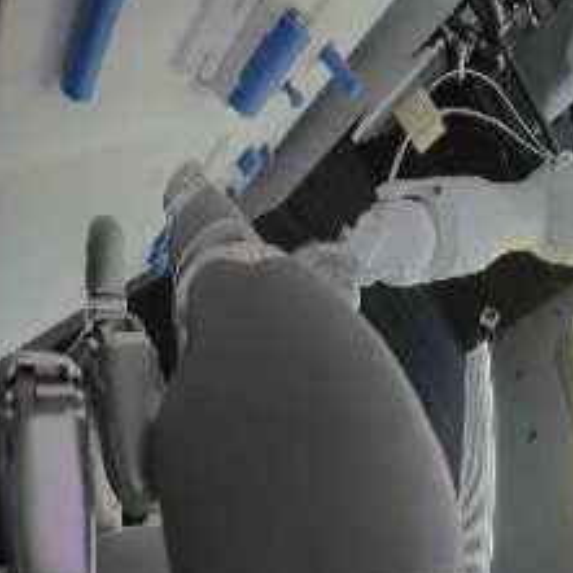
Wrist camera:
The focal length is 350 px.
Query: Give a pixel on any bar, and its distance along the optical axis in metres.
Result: x=99, y=19, 0.099 m
